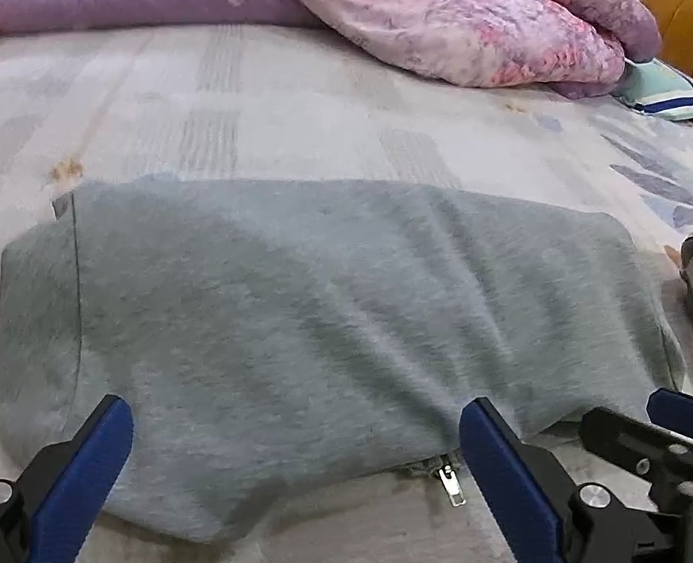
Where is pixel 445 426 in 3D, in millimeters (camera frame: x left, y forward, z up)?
(-50, 215, -72)

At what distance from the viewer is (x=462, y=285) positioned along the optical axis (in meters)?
0.259

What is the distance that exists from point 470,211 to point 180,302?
198mm

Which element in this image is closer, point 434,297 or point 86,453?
point 86,453

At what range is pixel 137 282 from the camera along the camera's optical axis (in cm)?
20.5

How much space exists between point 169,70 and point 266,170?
27.2cm

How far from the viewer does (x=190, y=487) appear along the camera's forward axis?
17.4 cm

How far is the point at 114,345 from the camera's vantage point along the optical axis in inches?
7.62

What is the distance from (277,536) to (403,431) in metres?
0.079

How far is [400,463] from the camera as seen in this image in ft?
0.687

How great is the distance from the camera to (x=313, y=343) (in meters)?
0.210

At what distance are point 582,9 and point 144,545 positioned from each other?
1112mm

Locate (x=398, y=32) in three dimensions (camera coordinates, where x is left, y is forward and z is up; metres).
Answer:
(-0.093, 0.644, 0.397)

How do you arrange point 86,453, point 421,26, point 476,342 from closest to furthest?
point 86,453, point 476,342, point 421,26

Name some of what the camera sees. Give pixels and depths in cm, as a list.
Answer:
- grey fleece garment (311,320): 21.5 cm

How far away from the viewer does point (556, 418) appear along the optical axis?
24.4 centimetres

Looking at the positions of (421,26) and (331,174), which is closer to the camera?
(331,174)

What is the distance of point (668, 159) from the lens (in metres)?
0.729
